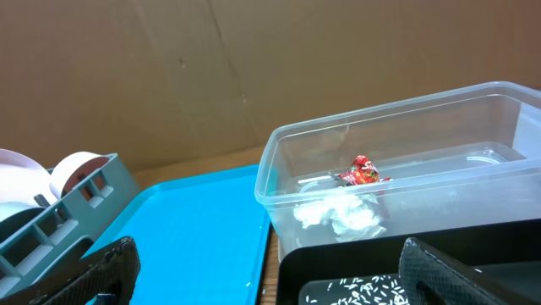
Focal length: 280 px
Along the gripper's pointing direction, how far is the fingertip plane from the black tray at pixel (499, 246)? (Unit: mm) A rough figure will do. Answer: 118 millimeters.
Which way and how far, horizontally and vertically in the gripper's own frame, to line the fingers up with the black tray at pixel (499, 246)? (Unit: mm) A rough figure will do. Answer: 209 millimeters right and 110 millimeters down.
